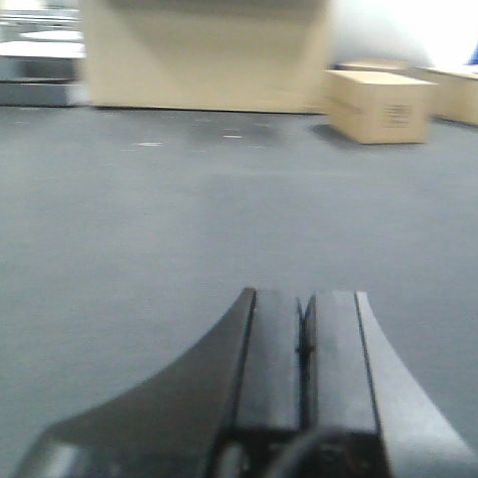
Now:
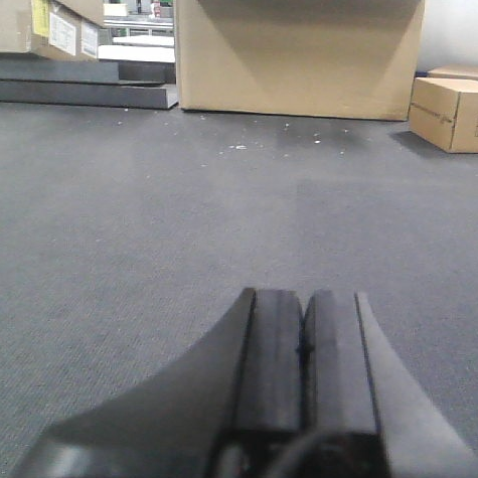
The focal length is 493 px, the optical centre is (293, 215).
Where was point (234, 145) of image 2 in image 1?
[144, 142]
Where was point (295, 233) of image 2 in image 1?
[203, 232]
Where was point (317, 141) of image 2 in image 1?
[230, 136]
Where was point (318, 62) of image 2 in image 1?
[231, 56]
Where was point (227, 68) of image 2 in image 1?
[136, 63]
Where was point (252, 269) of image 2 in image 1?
[153, 272]
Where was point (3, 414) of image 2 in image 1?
out of view
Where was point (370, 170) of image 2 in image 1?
[285, 164]
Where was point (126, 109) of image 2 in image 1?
[26, 107]
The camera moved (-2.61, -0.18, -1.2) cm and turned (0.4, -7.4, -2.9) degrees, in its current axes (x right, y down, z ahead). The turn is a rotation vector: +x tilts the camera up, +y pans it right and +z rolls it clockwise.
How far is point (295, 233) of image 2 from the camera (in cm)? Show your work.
Match in image 1: (203, 232)
Lens distortion: small
With the camera's turn undone = (203, 232) rotated by (-0.4, 7.4, 2.9) degrees = (267, 232)
Disparity in x = 267 - 295 = -28 px
Pixels from centre = 267 - 293 = -26 px
Depth = (focal length * move right - pixels from centre * move ahead) / disparity = (493 * (-2.61) - (-26) * (-1.2)) / (-28) = (-1286.73 - 31.2) / (-28) = -1317.93 / (-28) = 47.1 cm
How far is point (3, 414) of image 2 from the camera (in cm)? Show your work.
Match in image 1: out of view, so can't triangulate
Estimated depth: about 25.7 cm
